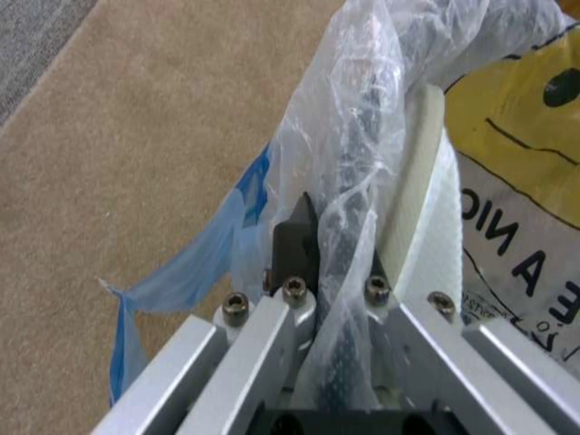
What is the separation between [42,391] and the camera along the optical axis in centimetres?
30.6

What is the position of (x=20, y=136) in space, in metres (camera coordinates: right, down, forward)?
(-0.357, -0.084, 0.387)

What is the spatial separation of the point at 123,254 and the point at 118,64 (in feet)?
0.801

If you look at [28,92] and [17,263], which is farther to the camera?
[28,92]

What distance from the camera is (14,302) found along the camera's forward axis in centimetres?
32.5

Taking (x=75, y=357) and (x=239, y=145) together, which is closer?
(x=75, y=357)

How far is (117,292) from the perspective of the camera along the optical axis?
0.356 m

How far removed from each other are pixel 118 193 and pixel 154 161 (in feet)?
0.196

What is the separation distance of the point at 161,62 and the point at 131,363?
35.7cm

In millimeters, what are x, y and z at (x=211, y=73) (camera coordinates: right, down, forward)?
(-138, -192, 513)

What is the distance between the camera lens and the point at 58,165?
1.271ft

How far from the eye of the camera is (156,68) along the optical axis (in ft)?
1.586

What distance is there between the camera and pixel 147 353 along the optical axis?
344mm

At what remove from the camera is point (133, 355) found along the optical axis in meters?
0.339

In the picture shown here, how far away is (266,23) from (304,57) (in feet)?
0.311

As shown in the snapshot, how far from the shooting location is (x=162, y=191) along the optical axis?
0.416m

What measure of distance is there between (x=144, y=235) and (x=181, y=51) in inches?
10.41

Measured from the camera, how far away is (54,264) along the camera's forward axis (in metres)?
0.347

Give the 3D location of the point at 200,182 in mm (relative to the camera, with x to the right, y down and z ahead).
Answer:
(-133, -43, 437)

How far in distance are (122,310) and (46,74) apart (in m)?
0.295

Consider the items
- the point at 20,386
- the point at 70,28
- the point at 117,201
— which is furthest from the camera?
the point at 70,28

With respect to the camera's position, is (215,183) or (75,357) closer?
(75,357)

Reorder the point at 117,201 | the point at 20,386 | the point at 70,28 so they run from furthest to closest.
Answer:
the point at 70,28, the point at 117,201, the point at 20,386
